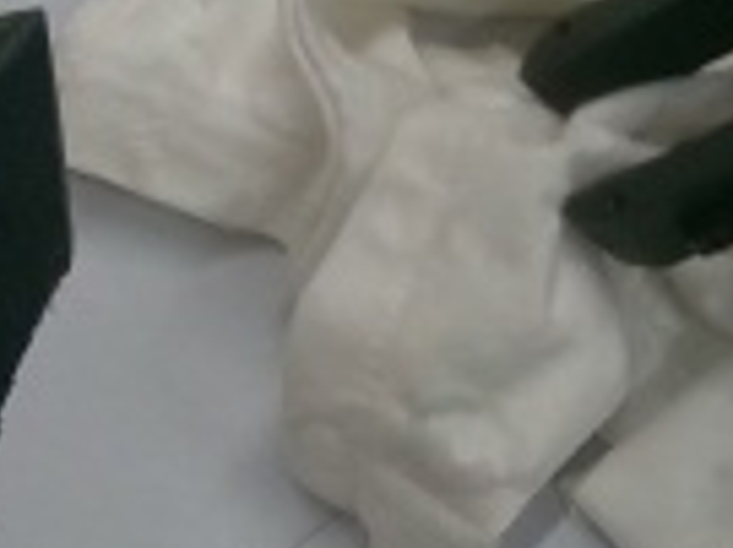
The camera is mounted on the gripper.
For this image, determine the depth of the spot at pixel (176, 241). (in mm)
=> About 228 mm from the camera.
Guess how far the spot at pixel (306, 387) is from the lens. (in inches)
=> That's 7.7 in.
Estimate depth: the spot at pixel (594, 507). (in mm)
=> Roughly 214 mm from the viewpoint.
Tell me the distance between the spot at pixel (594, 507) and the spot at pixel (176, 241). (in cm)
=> Roughly 9.3 cm.
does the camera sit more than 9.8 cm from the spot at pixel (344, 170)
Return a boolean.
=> True
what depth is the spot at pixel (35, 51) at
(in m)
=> 0.100 m or so.
